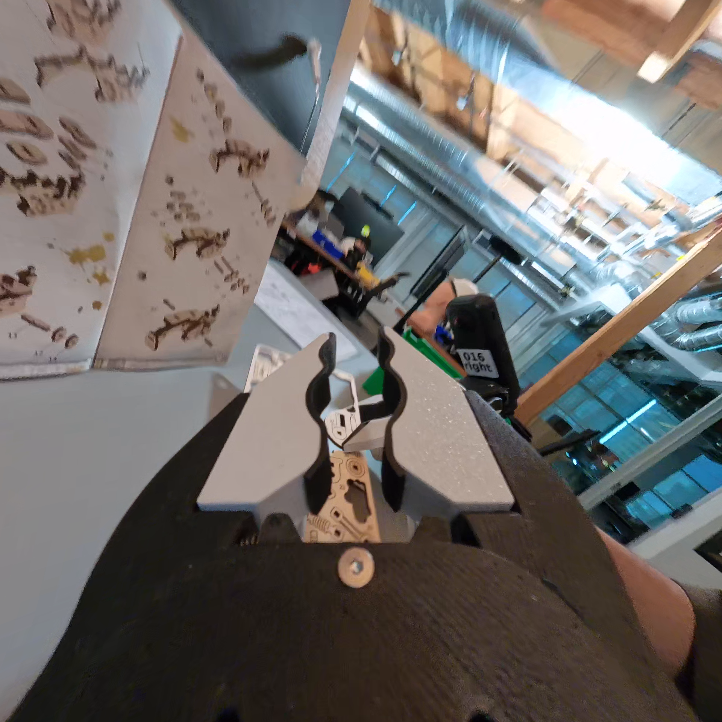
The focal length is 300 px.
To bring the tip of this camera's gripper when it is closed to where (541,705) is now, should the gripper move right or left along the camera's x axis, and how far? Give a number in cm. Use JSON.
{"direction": "right", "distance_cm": 2.2}

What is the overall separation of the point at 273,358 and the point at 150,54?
200 millimetres

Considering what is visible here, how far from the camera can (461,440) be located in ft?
0.257

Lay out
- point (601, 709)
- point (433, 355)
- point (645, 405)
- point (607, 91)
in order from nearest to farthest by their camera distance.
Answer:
point (601, 709)
point (433, 355)
point (607, 91)
point (645, 405)

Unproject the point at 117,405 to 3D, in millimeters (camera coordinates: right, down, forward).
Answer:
(-121, 22, 151)

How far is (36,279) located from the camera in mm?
122

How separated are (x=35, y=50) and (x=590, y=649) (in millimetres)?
206

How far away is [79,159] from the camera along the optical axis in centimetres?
11.9

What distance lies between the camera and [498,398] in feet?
0.848

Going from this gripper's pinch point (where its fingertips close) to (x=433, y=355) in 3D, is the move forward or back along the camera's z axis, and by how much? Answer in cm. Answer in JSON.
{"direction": "forward", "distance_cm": 45.9}

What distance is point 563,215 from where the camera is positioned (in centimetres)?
398.7

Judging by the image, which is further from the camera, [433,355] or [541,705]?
[433,355]

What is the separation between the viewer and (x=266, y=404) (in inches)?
3.51

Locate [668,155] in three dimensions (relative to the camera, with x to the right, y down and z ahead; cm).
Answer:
(192.6, -128.7, 190.1)

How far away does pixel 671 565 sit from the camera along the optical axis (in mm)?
2054

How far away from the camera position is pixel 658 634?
0.884 feet

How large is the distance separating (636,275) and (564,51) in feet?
7.598

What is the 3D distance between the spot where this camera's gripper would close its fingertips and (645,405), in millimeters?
6488

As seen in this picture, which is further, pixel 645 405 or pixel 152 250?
pixel 645 405

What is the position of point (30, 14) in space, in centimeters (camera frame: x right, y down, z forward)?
(-10.4, -10.9, 9.5)

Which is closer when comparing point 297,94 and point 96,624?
point 96,624

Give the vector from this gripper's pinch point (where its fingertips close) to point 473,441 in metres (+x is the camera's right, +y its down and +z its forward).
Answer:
(0.029, 0.035, -0.075)

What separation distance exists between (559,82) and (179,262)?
2980mm

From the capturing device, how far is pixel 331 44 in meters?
0.242

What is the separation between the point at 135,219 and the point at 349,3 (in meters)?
0.265

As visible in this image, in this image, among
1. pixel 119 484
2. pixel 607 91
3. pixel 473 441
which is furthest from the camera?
pixel 607 91

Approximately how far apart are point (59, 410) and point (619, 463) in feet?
19.596
